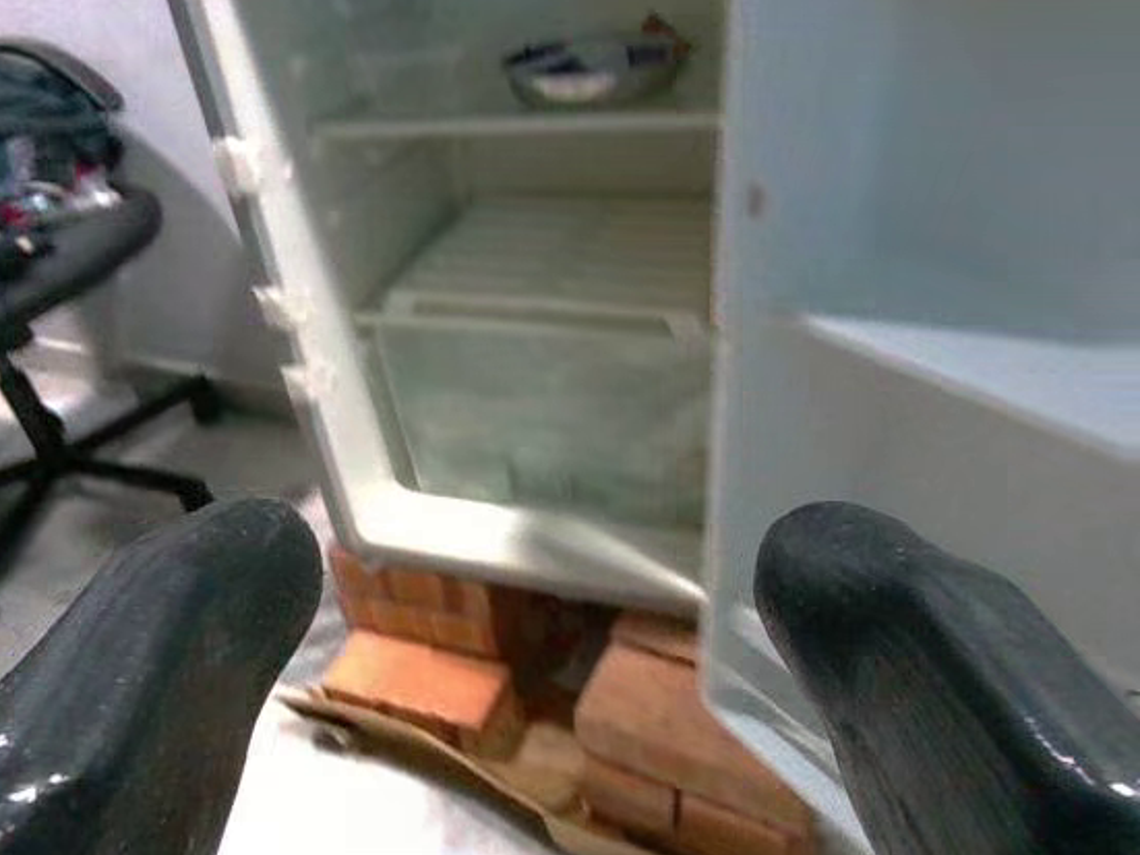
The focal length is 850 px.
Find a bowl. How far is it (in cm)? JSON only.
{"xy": [586, 71], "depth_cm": 63.4}
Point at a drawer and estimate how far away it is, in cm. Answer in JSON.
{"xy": [541, 408], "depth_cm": 82.2}
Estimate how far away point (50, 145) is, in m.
1.14
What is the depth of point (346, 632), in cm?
112.4
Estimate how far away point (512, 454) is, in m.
0.87
